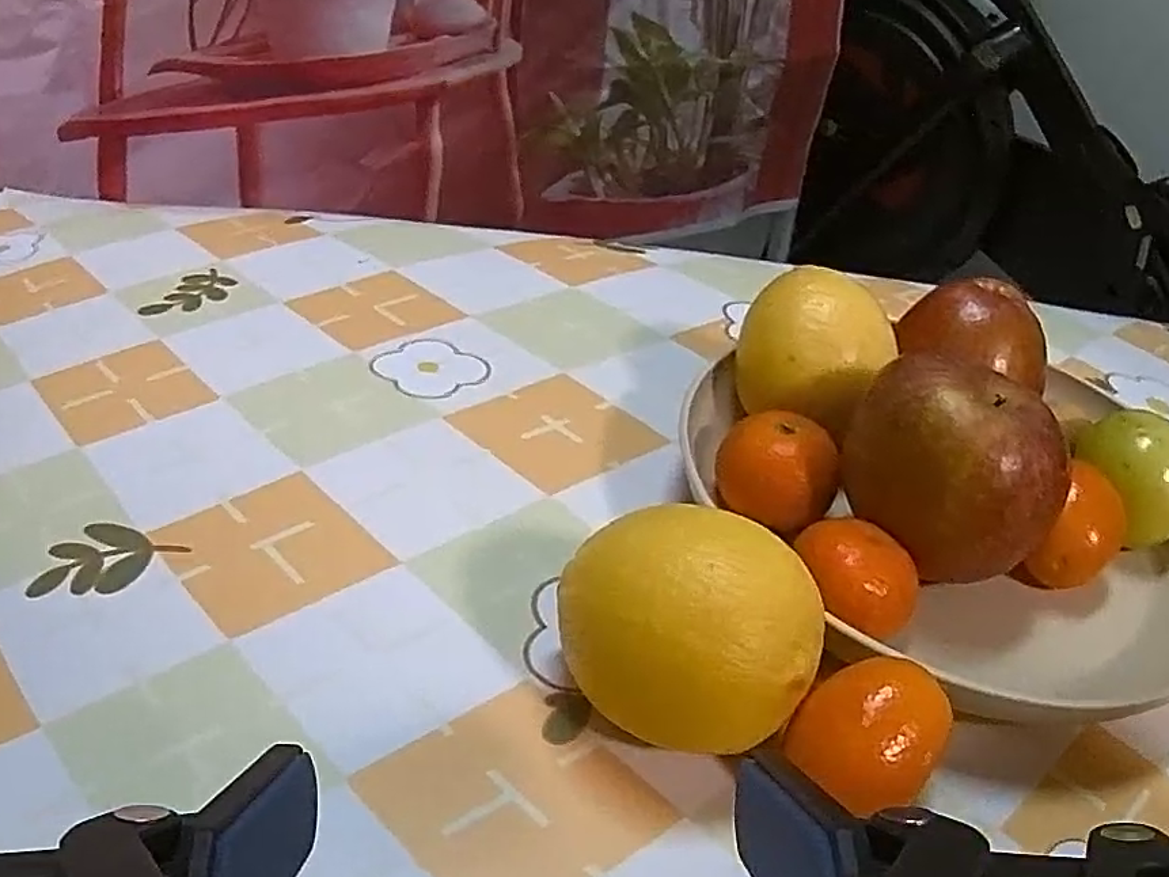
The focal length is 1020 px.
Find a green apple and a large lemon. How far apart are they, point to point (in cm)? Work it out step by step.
Green apple: at (1141, 452), depth ≈ 28.9 cm
Large lemon: at (689, 612), depth ≈ 21.3 cm
Gap across the image ≈ 17.4 cm
Depth gap = 28.9 − 21.3 = 7.6 cm
Total distance = √(gap across the image² + depth gap²) = √(17.4² + 7.6²) = 19.0 cm
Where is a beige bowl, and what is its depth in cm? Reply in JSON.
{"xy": [1020, 655], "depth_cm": 26.6}
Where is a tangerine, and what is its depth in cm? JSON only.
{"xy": [869, 735], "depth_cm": 21.1}
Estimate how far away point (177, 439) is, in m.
0.330
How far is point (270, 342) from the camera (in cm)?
38.2
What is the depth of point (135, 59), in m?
0.716
